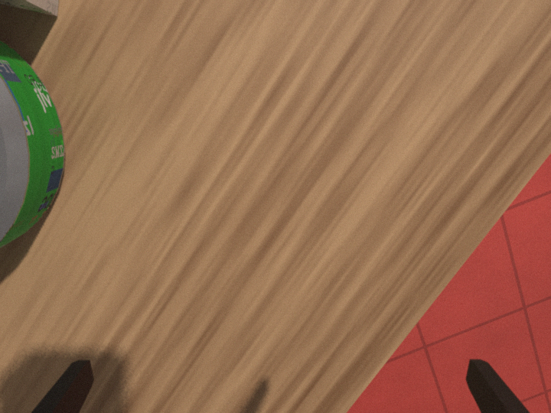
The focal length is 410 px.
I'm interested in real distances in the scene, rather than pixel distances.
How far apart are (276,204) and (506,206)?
9.8cm

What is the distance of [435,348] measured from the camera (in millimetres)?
189

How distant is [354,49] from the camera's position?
0.509ft

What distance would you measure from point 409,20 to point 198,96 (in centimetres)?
8.4

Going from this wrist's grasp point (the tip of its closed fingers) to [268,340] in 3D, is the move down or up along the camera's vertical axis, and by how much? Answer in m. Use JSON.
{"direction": "down", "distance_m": 0.026}

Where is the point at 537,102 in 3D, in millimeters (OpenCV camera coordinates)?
(105, -42, 166)

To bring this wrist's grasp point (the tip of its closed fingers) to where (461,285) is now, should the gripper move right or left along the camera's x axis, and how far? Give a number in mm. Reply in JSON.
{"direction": "right", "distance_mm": 81}

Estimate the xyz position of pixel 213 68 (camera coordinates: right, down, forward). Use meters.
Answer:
(-0.023, -0.051, 0.152)

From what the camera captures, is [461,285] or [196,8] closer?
[196,8]

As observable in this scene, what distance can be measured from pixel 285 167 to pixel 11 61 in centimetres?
9.8

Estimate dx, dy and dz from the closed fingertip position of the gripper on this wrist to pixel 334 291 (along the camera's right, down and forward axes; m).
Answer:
(0.025, 0.004, 0.096)

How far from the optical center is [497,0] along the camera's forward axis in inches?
6.12

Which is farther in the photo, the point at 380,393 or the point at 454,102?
the point at 380,393

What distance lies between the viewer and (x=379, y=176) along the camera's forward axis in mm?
167

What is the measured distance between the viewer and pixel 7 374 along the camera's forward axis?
0.568ft

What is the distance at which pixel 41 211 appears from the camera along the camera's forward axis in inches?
5.87

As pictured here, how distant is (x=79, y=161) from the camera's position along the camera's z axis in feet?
0.511

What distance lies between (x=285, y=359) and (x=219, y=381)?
0.031 meters

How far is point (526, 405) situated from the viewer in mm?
200

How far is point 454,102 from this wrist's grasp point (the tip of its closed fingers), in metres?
0.130

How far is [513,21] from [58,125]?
0.568 feet

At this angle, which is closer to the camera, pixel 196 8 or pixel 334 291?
pixel 196 8

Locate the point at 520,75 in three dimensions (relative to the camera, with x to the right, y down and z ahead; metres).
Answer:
(0.096, -0.052, 0.163)

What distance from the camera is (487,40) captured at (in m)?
0.159

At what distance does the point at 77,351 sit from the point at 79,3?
136 millimetres
